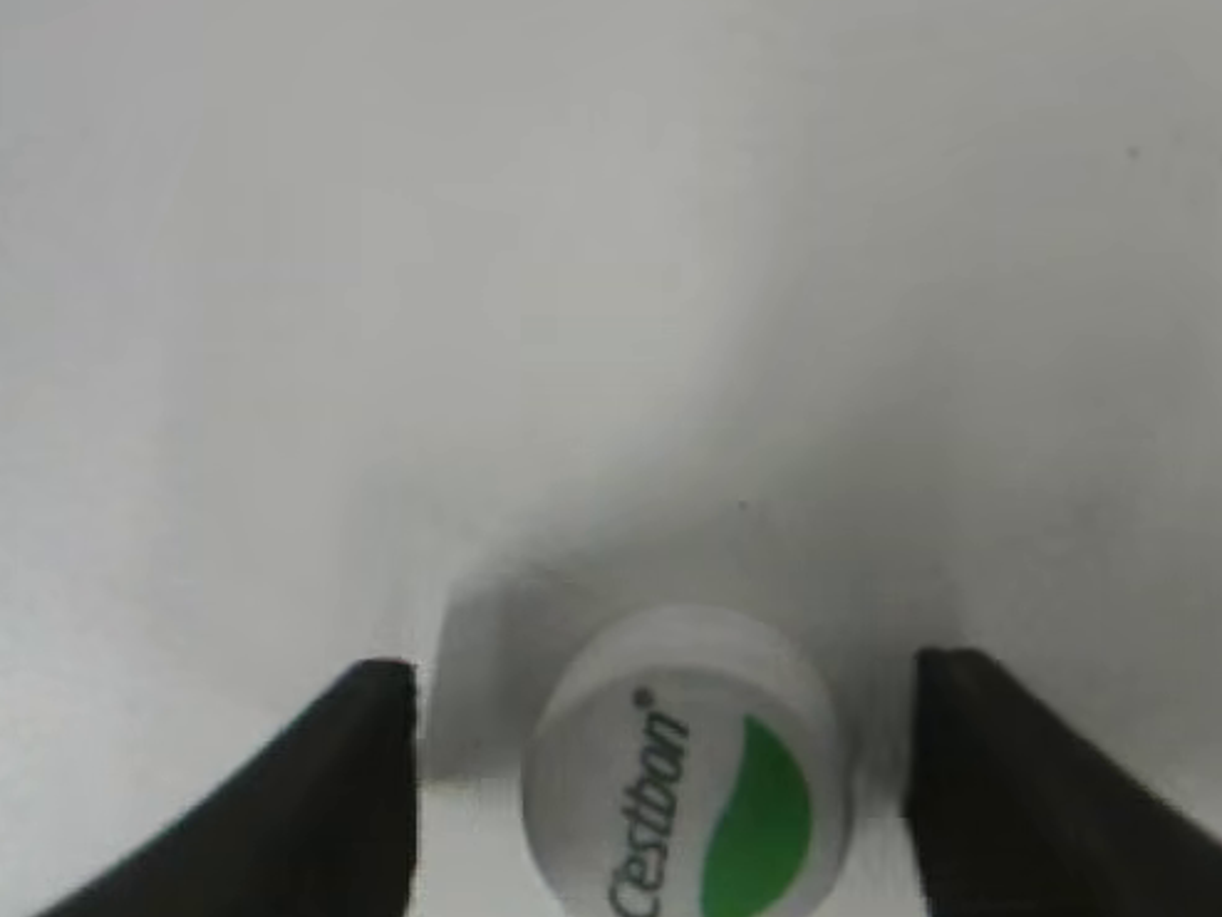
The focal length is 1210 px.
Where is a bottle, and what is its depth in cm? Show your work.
Location: (687, 762)
Edges: (524, 783), (848, 783)
Size in pixels = 848 - 524 = 324 px
Real size ~ 3.0 cm
Depth = focal length * real size / size in pixels = 1210 * 3.0 / 324 = 11.2 cm
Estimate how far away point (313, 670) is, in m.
0.124
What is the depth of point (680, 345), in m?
0.113
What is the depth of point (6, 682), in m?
0.127
